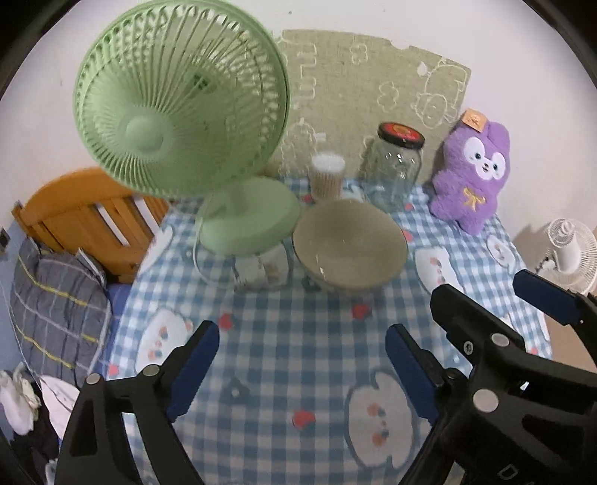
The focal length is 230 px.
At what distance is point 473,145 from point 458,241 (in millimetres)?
169

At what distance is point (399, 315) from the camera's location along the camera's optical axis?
10.15 inches

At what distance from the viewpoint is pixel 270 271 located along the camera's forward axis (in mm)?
298

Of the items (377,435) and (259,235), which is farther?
(259,235)

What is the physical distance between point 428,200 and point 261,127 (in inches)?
14.25

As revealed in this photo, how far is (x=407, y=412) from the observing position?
0.189m

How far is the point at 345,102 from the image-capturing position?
11.67 inches

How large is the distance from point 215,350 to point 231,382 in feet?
0.458

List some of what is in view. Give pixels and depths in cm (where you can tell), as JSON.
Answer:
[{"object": "blue checked tablecloth", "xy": [291, 335], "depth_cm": 24.8}, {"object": "wooden chair", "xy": [89, 220]}, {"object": "purple plush toy", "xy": [470, 175], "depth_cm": 28.1}, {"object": "black lid", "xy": [401, 135], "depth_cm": 26.1}, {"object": "cotton-swab tub", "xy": [327, 175], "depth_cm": 32.7}, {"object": "green desk fan", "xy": [183, 111], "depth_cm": 11.8}]

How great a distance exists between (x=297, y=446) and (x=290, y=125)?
44.1 centimetres

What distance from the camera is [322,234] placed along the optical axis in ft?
0.895

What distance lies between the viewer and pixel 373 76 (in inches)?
10.00

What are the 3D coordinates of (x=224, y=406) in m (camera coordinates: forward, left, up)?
(0.197, 0.081, -0.154)

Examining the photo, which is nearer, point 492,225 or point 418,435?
point 418,435

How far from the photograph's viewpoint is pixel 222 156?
165 millimetres

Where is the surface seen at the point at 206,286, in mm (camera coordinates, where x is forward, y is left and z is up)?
(284, 126, -34)

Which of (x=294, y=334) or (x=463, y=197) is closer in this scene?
(x=294, y=334)

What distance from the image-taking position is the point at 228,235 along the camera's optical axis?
0.316 metres
